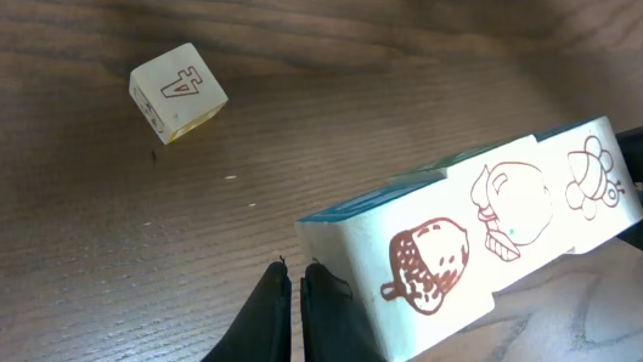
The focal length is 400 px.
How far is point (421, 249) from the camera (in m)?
0.084
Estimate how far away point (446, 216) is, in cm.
8.9
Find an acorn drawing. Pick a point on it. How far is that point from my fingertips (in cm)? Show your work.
Where the fingertips would meet: at (293, 284), depth ≈ 9.5 cm
Acorn drawing: at (430, 247), depth ≈ 8.5 cm
Forward = object depth - fingertip depth = 8.5 - 9.5 = -1.0 cm
Right of the fingertips ≈ 3.0 cm
Down from the fingertips ≈ -1.1 cm
Total distance = √(forward² + right² + down²) = √((-1.0)² + 3.0² + (-1.1)²) = 3.3 cm
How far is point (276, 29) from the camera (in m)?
0.227
